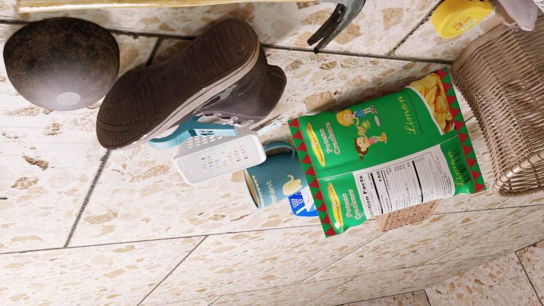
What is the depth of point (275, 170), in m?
0.866
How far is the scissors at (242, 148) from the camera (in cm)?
84.1
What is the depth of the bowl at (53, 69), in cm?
55.9
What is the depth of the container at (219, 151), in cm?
78.7
